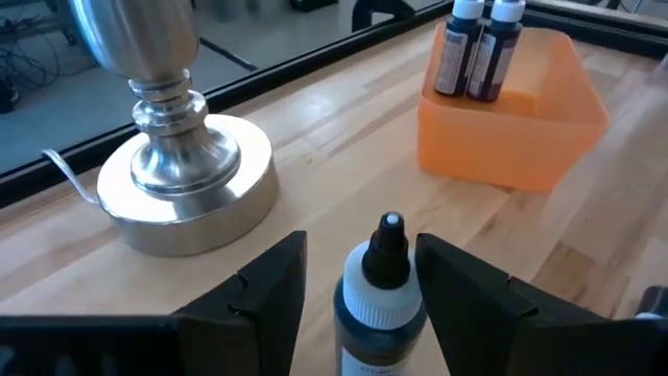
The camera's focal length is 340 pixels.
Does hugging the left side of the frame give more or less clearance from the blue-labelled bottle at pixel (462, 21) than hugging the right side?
more
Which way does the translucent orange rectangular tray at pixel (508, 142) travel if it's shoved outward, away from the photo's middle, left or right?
right
